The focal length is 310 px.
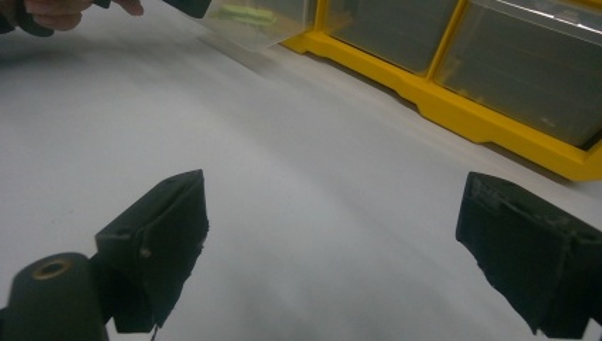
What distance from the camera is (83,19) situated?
340 millimetres

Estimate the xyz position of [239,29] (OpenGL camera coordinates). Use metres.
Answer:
(-0.050, 0.115, -0.251)

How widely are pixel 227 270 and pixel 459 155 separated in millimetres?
188

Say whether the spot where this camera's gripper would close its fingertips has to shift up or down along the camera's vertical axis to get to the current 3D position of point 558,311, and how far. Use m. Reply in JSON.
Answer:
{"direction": "down", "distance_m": 0.023}

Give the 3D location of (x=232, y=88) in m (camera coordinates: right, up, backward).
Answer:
(-0.060, 0.072, -0.273)

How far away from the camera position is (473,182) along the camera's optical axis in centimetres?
8.3

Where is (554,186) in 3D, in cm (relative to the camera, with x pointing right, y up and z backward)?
(18.3, -1.2, -22.1)

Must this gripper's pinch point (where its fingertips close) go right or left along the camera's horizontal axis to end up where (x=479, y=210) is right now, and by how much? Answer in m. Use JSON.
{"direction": "right", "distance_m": 0.039}

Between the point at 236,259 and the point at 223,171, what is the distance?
0.212ft

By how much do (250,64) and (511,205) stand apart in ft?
0.899

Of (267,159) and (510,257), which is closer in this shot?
(510,257)

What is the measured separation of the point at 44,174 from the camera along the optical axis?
0.195 m

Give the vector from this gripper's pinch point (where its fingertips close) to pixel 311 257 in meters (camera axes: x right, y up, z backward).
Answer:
(-0.003, -0.042, -0.058)

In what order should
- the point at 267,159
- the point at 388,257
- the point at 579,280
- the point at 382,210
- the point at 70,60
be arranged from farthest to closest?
the point at 70,60, the point at 267,159, the point at 382,210, the point at 388,257, the point at 579,280

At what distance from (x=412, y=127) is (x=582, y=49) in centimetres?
11.1

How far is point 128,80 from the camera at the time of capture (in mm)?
269

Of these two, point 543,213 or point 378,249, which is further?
point 378,249

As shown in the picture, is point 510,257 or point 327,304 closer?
point 510,257

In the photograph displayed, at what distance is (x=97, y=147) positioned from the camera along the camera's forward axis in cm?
21.3

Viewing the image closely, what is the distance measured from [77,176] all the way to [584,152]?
33.8cm

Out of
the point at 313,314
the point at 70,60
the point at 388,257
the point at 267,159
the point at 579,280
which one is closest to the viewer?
the point at 579,280

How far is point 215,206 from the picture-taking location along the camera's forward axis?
0.188 m

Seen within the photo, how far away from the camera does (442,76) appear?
249mm

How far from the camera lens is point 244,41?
0.846 feet

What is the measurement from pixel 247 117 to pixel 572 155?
234 millimetres

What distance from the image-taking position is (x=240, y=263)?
0.165m

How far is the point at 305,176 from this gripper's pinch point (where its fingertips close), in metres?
0.097
